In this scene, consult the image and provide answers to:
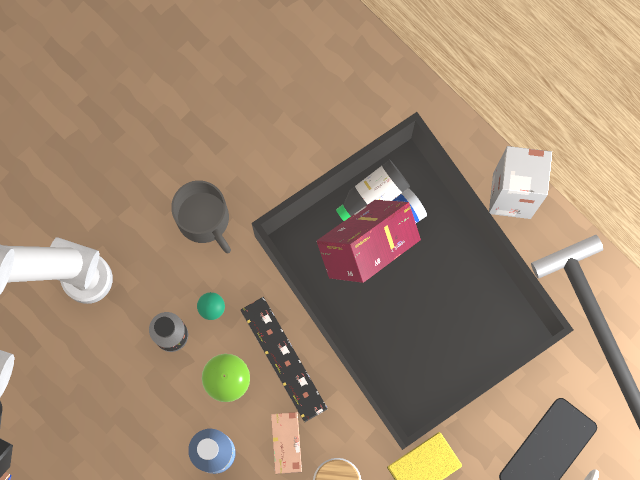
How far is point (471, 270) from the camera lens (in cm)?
246.0

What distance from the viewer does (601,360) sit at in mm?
2439

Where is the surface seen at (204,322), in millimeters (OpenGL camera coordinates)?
(-178, -127, -2451)

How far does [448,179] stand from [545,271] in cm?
20.6

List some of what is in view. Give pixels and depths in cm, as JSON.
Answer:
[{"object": "hammer", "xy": [592, 311], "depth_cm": 242.7}, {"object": "mug", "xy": [201, 213], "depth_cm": 247.5}]

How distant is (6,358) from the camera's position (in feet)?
6.37

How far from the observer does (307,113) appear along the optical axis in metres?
2.51

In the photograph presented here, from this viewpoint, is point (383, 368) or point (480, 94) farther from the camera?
point (480, 94)

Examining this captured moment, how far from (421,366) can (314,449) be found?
0.679ft

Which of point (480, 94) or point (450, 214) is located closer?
point (450, 214)

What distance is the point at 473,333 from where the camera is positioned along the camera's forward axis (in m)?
2.44

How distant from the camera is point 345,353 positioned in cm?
232.2

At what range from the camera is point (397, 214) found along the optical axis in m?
2.33

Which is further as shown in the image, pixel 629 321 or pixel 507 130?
pixel 507 130

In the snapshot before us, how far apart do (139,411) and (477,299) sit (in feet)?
1.79

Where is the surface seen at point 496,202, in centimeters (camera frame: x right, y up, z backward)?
(26.5, 5.6, -238.4)

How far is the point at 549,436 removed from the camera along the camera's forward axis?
241.2cm

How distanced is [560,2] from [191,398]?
1327 mm
